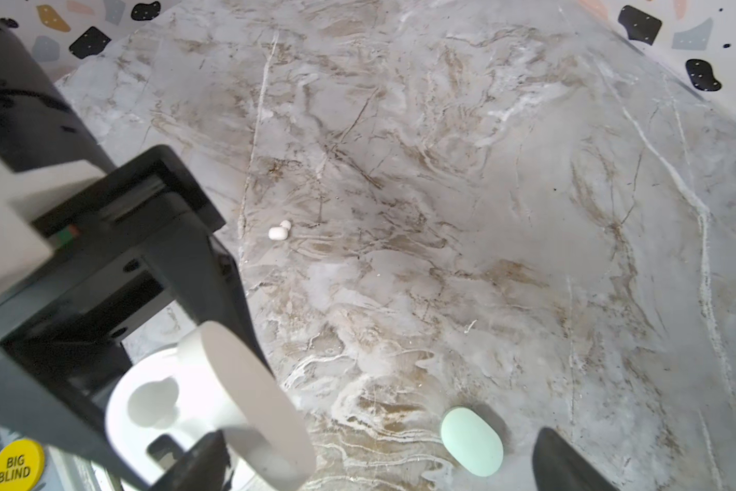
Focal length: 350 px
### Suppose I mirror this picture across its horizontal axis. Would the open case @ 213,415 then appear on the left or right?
Left

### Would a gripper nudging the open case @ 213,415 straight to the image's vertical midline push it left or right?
Right

